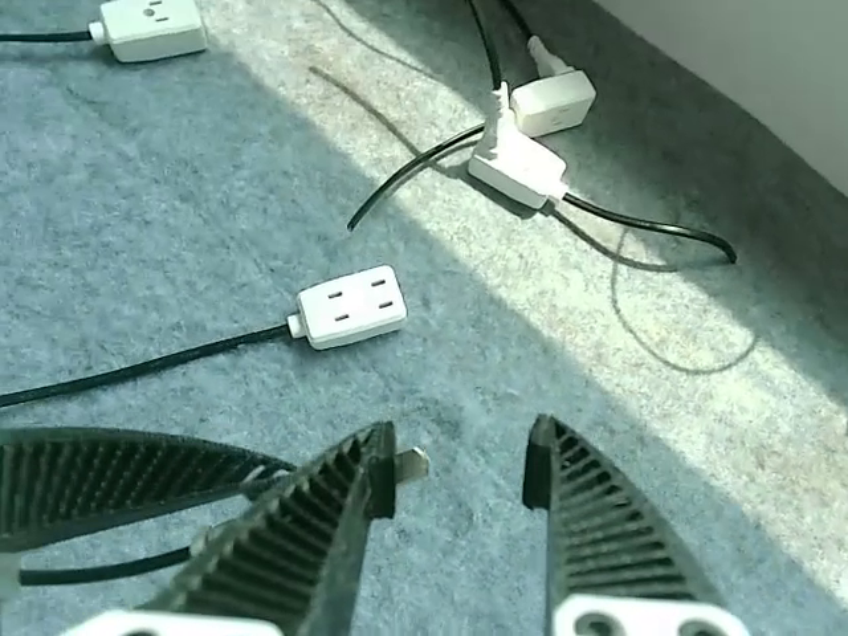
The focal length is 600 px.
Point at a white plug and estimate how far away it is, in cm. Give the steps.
Pixel: (354, 308)
Edges: (288, 327), (400, 294)
Size in pixels = sqrt((400 - 288)**2 + (327 - 294)**2) = 117 px
Real size ~ 5.6 cm
Distance from the camera = focal length * real size / size in pixels = 600 * 5.6 / 117 = 28.7 cm
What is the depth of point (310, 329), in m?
0.282
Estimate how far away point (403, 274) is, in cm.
32.1
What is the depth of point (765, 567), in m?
0.306
